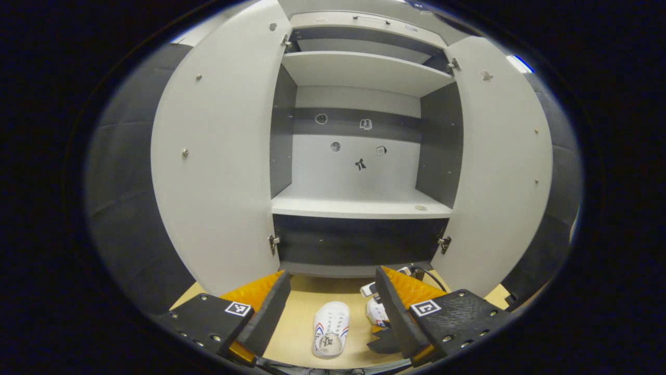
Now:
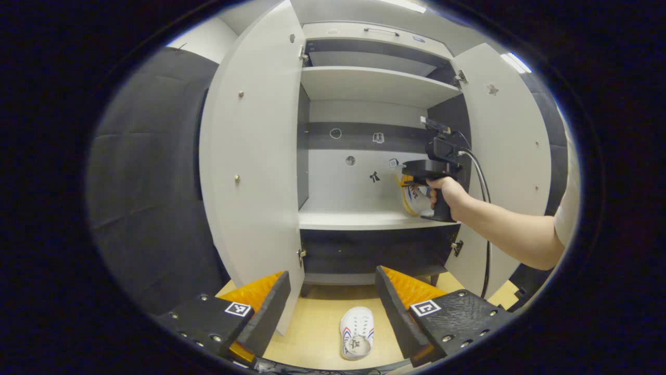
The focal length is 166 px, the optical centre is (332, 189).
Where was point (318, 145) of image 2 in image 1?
[303, 130]
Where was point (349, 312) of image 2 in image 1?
[325, 307]
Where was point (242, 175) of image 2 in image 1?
[193, 151]
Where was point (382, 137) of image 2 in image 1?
[369, 123]
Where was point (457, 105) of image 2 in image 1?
[450, 93]
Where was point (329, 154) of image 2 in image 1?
[313, 139]
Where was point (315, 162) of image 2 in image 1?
[298, 147]
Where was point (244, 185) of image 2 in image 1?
[199, 161]
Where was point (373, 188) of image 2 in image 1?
[359, 175]
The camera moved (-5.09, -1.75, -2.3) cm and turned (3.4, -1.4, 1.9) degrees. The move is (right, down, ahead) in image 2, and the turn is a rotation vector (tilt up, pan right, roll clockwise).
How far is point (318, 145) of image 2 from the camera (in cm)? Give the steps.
Match in image 1: (303, 130)
Lens distortion: too large to triangulate
Estimated depth ≈ 63.3 cm
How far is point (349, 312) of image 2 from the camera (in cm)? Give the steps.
Match in image 1: (325, 307)
Lens distortion: too large to triangulate
Estimated depth ≈ 34.9 cm
